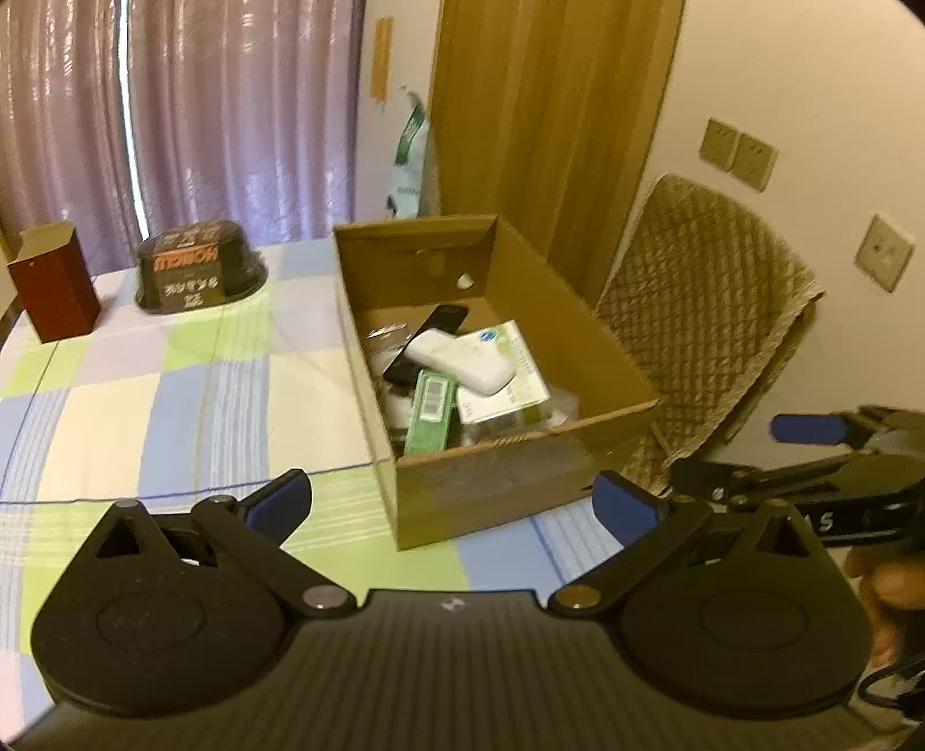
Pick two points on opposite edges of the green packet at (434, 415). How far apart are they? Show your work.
Real size ≈ 3.1 cm
Edge pixels: (411, 411), (449, 418)
Size in pixels = sqrt((449 - 411)^2 + (418 - 411)^2) = 39 px
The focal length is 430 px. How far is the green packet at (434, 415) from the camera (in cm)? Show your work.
Distance = focal length * real size / size in pixels = 430 * 3.1 / 39 = 34.2 cm
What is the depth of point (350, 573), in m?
0.310
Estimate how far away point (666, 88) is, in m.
0.685
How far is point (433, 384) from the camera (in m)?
0.355
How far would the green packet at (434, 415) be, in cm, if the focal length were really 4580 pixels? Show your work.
Distance = focal length * real size / size in pixels = 4580 * 3.1 / 39 = 364.1 cm
